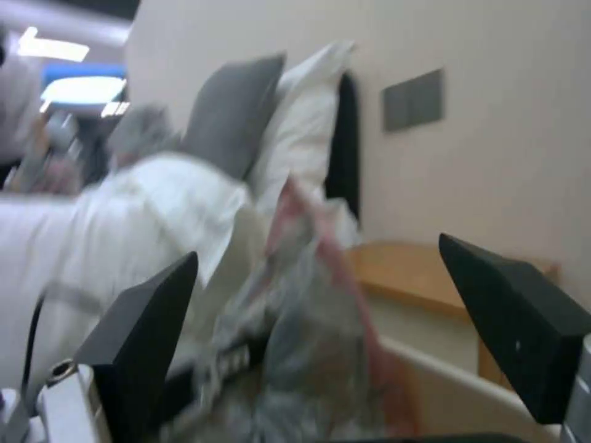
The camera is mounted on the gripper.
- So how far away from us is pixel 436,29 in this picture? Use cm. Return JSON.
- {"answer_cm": 71.6}
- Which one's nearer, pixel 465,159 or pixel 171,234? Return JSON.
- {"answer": "pixel 171,234"}
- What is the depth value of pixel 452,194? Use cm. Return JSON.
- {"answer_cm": 71.4}
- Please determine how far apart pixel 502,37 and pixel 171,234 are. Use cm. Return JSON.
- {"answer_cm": 70.9}
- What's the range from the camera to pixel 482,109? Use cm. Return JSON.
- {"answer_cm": 65.0}
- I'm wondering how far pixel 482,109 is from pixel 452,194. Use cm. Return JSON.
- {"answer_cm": 15.3}
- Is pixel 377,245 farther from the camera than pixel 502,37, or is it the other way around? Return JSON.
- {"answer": "pixel 377,245"}
